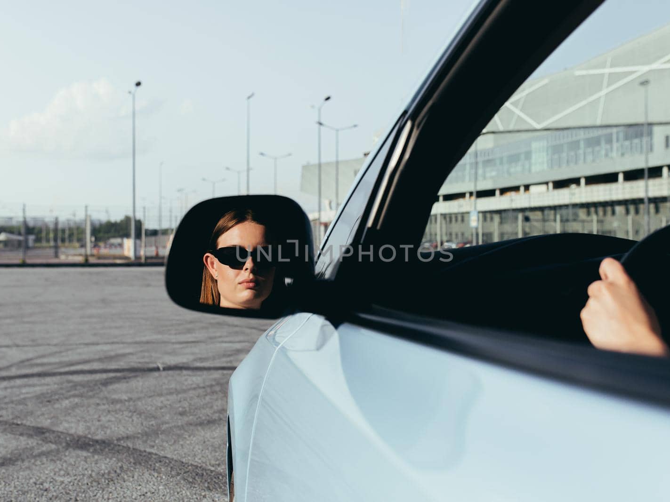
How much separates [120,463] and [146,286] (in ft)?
48.3

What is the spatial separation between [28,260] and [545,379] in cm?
4441

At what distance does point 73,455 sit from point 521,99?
3415mm

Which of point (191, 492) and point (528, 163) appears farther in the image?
point (191, 492)

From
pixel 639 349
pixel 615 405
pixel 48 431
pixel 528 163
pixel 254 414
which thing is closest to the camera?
pixel 615 405

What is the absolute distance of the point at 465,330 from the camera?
3.40ft

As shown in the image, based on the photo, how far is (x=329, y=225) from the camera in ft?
6.50

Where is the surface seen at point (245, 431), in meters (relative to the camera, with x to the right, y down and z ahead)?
(-0.25, 0.50, 1.91)

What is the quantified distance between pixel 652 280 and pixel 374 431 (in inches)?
18.4

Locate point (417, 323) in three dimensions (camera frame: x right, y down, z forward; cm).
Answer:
(14, 13, 119)

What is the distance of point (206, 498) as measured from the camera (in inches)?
129

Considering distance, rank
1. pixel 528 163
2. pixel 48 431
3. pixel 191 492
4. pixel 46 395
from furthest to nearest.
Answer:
pixel 46 395 > pixel 48 431 > pixel 191 492 > pixel 528 163

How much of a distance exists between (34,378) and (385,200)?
5245 mm

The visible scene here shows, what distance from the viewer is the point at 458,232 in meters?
1.73

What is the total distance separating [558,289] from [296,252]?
22.7 inches

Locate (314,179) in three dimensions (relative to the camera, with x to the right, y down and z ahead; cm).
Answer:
(-9, -32, 304)

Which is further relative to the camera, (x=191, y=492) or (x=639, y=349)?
(x=191, y=492)

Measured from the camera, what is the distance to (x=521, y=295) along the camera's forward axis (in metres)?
1.22

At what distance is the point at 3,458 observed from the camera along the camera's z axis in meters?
3.84

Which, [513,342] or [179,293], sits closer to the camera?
[513,342]

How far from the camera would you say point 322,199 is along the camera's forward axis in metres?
4.01

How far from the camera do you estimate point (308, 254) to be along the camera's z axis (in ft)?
4.97

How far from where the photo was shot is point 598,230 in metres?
1.59
